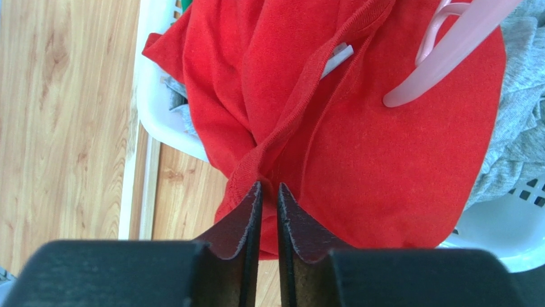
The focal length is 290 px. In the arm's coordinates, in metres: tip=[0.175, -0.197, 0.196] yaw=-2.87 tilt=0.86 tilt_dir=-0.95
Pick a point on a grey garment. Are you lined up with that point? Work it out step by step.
Grey garment: pixel (519, 159)
Where the gripper would land if lowered straight down: (334, 156)
Gap right in the image ≈ 0.137 m
Gap up in the image ≈ 0.013 m
Image right, in the arm's axes = (cos(yaw), sin(yaw)) = (cos(-2.87), sin(-2.87)) = (-0.963, -0.268)
Image up, in the arm's axes = (-sin(yaw), cos(yaw)) = (0.268, -0.963)
Move = gap right × image right + gap up × image up = 0.137 × (-0.963, -0.268) + 0.013 × (0.268, -0.963) = (-0.128, -0.049) m
Goal = tip + move = (0.175, -0.197) + (-0.128, -0.049) = (0.047, -0.246) m
Distance to move = √((-0.128)² + (-0.049)²) = 0.137 m
Lined up (within 0.02 m)? 0.137 ≥ 0.02, so no
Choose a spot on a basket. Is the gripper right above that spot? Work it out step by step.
Basket: pixel (505, 226)
Where the gripper would land if lowered straight down: (334, 156)
Gap right in the image ≈ 0.136 m
Gap up in the image ≈ -0.036 m
Image right, in the arm's axes = (cos(yaw), sin(yaw)) = (cos(-2.87), sin(-2.87)) = (-0.963, -0.268)
Image up, in the arm's axes = (-sin(yaw), cos(yaw)) = (0.268, -0.963)
Move = gap right × image right + gap up × image up = 0.136 × (-0.963, -0.268) + (-0.036) × (0.268, -0.963) = (-0.141, -0.002) m
Goal = tip + move = (0.175, -0.197) + (-0.141, -0.002) = (0.034, -0.199) m
Distance to move = √((-0.141)² + (-0.002)²) = 0.141 m
Lined up (within 0.02 m)? 0.141 ≥ 0.02, so no
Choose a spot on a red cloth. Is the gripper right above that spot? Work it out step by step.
Red cloth: pixel (375, 163)
Where the gripper would land if lowered straight down: (334, 156)
Gap right in the image ≈ 0.050 m
Gap up in the image ≈ 0.011 m, after correcting for the viewing angle (in raw pixels, the point is below the landing spot)
Image right, in the arm's axes = (cos(yaw), sin(yaw)) = (cos(-2.87), sin(-2.87)) = (-0.963, -0.268)
Image up, in the arm's axes = (-sin(yaw), cos(yaw)) = (0.268, -0.963)
Move = gap right × image right + gap up × image up = 0.050 × (-0.963, -0.268) + 0.011 × (0.268, -0.963) = (-0.045, -0.024) m
Goal = tip + move = (0.175, -0.197) + (-0.045, -0.024) = (0.130, -0.221) m
Distance to move = √((-0.045)² + (-0.024)²) = 0.051 m
Lined up (within 0.02 m)? 0.051 ≥ 0.02, so no
